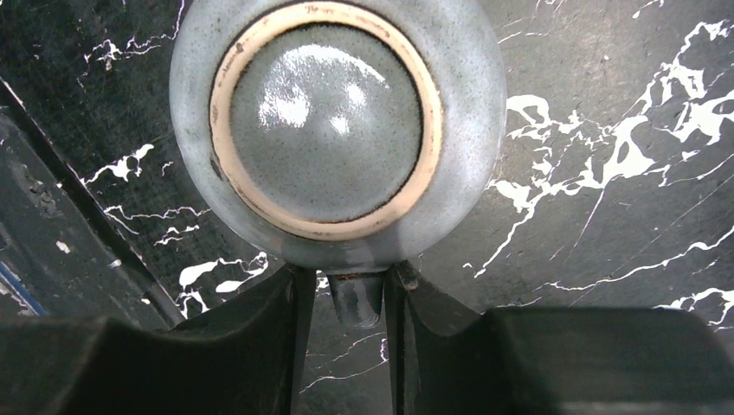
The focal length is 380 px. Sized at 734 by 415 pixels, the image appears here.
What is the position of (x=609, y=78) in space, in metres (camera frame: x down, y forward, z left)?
(-0.056, 0.157, -0.102)

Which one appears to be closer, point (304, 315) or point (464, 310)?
point (464, 310)

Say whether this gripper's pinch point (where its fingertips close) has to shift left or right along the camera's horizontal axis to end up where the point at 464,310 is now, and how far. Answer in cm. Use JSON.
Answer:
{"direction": "right", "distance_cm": 3.0}

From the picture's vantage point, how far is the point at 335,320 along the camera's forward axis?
20.7 centimetres

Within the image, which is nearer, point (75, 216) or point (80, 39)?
point (80, 39)

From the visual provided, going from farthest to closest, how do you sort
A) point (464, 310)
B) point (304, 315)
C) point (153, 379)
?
1. point (304, 315)
2. point (464, 310)
3. point (153, 379)

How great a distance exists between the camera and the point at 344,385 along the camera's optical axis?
0.732 ft

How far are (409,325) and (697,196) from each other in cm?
17.6

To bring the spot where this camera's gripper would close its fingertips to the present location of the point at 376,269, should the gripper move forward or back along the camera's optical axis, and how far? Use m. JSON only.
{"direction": "back", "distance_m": 0.032}

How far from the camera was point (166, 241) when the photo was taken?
0.637 feet

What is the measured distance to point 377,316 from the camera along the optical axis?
133mm

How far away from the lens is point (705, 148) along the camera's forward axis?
6.51 inches

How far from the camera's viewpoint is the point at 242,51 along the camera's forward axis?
0.286 ft

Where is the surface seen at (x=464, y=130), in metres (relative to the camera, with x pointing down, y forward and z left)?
(-0.021, 0.096, -0.025)

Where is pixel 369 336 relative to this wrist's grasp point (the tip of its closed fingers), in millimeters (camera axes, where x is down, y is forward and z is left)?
(53, 60, -9)

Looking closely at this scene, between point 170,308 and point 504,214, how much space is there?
0.189 meters

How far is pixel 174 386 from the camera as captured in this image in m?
0.049

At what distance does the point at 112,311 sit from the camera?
21.4 centimetres

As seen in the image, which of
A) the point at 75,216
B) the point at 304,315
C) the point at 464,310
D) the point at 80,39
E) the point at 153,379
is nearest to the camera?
the point at 153,379

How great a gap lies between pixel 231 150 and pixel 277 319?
0.144 feet

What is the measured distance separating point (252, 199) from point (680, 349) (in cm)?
9.1

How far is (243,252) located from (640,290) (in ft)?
0.676

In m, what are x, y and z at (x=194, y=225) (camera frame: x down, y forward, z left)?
(0.007, 0.190, 0.088)

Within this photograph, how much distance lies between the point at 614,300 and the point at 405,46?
183 millimetres

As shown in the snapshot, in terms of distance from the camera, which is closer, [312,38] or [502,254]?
[312,38]

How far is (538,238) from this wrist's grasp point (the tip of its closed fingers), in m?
0.099

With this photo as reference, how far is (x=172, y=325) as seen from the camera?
217 millimetres
